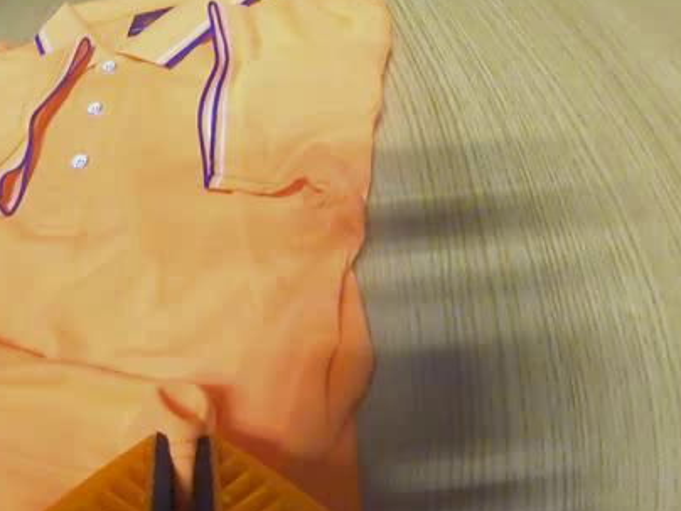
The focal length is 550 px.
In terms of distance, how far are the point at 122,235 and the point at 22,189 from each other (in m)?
0.07

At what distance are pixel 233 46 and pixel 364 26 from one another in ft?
0.25

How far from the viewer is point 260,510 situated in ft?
0.36

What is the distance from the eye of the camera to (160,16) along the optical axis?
315 mm

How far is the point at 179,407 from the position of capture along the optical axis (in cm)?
16.0

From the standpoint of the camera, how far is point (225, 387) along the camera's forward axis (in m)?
0.17

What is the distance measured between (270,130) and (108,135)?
0.09m

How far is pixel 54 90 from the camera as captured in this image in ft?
0.87

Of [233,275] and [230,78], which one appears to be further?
[230,78]

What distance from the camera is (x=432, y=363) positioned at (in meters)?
0.18

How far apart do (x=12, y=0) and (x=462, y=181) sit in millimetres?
473

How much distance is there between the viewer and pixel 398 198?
222mm

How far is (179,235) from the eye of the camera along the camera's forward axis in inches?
8.30

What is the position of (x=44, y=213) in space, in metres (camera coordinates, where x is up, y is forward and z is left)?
(0.022, 0.223, 0.136)

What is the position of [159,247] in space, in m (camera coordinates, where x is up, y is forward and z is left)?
(0.004, 0.208, 0.072)

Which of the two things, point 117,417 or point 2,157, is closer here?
point 117,417

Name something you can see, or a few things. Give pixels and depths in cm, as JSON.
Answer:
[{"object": "shirt", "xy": [137, 260], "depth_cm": 20.4}]

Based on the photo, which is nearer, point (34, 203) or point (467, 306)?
point (467, 306)
